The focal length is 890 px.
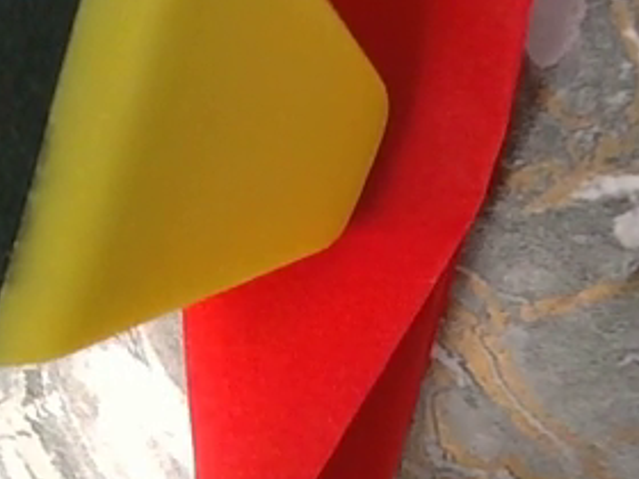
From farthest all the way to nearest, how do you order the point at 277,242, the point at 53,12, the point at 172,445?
the point at 172,445 → the point at 277,242 → the point at 53,12

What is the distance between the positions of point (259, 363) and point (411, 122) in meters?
0.028

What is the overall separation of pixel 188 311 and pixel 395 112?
3.1 cm

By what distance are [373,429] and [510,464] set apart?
1.3 centimetres

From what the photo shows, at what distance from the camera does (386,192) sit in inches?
3.40

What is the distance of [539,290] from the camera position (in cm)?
8.5

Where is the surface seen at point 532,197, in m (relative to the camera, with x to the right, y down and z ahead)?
(0.019, -0.004, 0.085)

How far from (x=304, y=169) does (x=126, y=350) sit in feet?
0.133

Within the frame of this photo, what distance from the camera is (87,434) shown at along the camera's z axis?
105 mm

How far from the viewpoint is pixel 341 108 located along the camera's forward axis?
0.075m

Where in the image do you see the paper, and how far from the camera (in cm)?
[368, 258], 8.7 cm

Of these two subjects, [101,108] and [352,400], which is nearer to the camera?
[101,108]

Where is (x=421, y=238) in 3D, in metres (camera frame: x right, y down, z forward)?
(0.009, 0.000, 0.086)

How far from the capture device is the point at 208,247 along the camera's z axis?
0.217 feet

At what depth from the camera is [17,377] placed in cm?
10.9

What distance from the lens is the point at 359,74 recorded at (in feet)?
0.245

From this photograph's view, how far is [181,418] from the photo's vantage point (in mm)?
100

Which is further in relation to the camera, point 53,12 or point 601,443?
point 601,443
